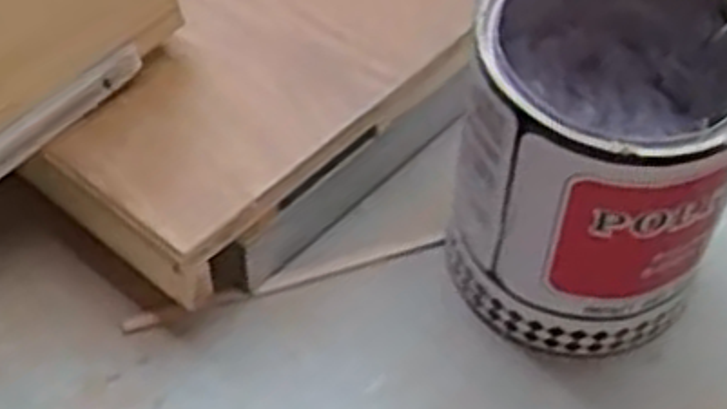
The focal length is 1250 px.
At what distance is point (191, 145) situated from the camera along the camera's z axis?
735 mm

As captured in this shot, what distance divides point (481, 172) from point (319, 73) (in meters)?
0.147

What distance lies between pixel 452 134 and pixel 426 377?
148 mm

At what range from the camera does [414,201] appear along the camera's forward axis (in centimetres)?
79.3

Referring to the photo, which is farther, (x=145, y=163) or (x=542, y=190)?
(x=145, y=163)

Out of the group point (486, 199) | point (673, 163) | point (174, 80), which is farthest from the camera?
point (174, 80)

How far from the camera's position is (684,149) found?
0.586m

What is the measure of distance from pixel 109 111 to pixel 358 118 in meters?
0.150

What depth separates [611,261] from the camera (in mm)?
672

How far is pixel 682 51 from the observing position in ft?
2.337

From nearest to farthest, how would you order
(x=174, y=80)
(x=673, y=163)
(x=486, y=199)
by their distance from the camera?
1. (x=673, y=163)
2. (x=486, y=199)
3. (x=174, y=80)

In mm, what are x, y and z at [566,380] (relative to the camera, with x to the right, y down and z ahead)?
(123, 107, 749)

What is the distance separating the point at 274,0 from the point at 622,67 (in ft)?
0.800

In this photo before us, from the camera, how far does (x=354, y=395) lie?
0.733 metres

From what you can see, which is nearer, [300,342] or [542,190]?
[542,190]

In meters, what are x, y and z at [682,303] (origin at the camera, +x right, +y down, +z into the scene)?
(0.193, 0.060, 0.744)

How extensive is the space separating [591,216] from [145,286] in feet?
0.952

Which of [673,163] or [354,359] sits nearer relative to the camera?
[673,163]

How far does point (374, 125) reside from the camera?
786 millimetres

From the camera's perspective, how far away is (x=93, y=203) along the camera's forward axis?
2.424ft

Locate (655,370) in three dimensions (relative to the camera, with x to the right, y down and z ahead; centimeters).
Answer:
(18.2, 10.3, 76.7)

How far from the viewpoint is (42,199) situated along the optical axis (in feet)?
2.700

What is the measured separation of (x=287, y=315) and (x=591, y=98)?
0.232 meters
